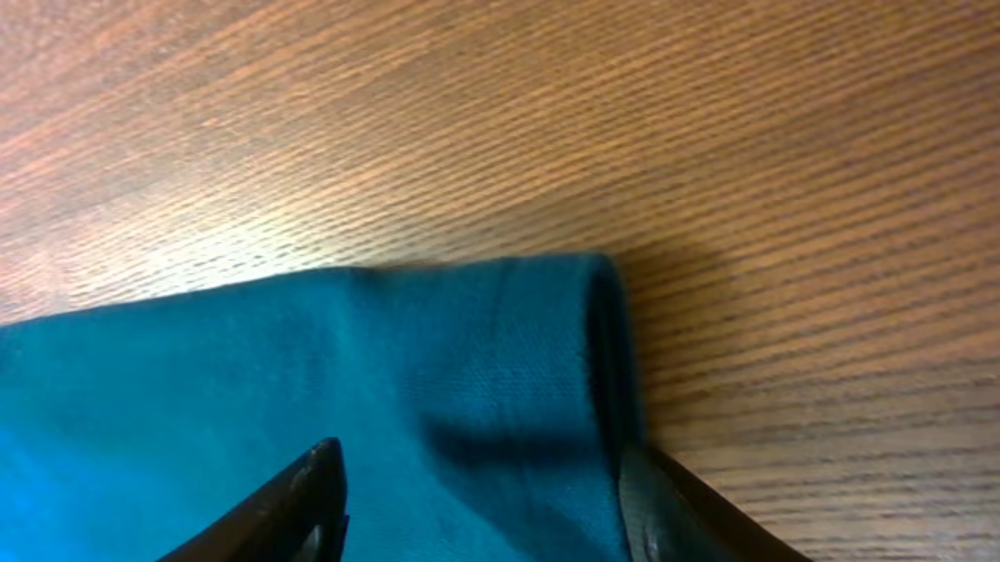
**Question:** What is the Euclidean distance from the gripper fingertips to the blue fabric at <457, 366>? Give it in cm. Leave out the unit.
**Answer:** 2

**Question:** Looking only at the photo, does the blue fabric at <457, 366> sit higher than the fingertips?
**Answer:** yes

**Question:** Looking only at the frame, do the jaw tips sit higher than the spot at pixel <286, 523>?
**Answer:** yes

